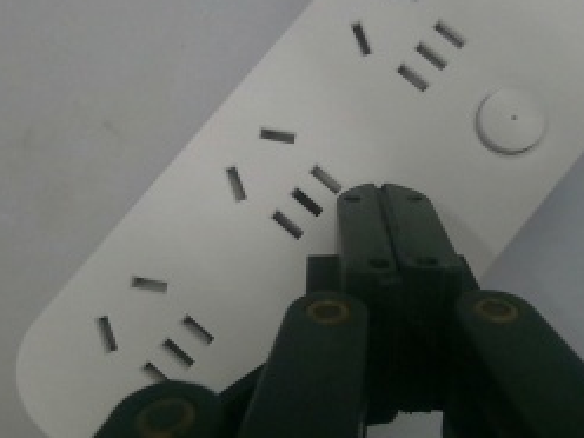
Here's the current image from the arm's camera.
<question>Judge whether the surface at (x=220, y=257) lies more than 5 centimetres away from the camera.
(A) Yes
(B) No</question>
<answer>A</answer>
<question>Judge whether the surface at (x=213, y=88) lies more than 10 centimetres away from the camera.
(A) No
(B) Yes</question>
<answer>B</answer>
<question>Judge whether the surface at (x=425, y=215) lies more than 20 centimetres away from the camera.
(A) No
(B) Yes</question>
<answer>A</answer>
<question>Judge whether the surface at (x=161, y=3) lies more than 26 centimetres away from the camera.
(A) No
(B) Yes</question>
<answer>A</answer>
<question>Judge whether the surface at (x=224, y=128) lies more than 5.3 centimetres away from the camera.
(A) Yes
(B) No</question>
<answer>A</answer>
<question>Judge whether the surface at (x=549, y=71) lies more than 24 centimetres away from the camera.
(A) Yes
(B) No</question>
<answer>B</answer>
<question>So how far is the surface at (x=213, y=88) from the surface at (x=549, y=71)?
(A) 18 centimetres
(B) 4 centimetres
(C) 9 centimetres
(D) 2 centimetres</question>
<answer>C</answer>
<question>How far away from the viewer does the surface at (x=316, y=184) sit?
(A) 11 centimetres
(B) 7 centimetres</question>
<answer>A</answer>
